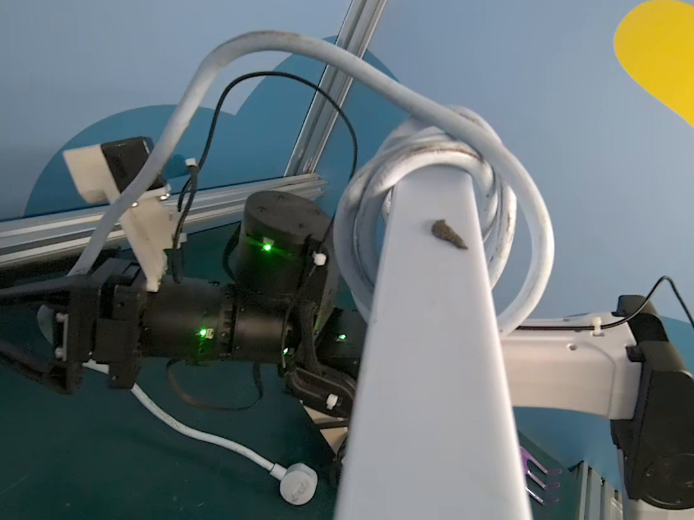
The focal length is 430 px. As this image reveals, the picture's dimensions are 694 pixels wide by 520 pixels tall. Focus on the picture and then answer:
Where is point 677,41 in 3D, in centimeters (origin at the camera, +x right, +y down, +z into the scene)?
(41.4, -25.8, 48.2)

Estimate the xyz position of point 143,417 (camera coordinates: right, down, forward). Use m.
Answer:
(-0.190, 0.145, 0.460)

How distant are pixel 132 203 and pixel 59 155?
0.273 metres

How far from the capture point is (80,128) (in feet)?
1.596

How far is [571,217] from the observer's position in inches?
23.45

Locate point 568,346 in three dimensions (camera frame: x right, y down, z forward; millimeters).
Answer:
(152, 56, 270)

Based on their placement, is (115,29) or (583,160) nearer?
(115,29)

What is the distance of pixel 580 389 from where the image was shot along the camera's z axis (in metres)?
0.271

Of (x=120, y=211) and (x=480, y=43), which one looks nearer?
(x=120, y=211)

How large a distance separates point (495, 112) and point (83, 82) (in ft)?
1.585

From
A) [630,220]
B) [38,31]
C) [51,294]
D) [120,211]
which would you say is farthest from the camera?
[630,220]

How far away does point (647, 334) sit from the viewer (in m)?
0.266

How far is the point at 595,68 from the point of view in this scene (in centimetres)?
53.5

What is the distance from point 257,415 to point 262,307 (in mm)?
248

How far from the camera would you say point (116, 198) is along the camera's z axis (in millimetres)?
281

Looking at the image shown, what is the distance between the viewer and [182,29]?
49.5cm

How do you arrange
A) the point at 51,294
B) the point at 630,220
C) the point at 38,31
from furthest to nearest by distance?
1. the point at 630,220
2. the point at 38,31
3. the point at 51,294

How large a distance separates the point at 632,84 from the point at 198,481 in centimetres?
66.4

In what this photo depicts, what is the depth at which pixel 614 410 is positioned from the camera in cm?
26.8

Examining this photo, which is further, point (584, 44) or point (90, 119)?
point (584, 44)

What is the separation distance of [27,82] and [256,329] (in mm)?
303

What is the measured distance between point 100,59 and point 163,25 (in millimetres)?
67

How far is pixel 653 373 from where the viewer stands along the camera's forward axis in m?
0.245
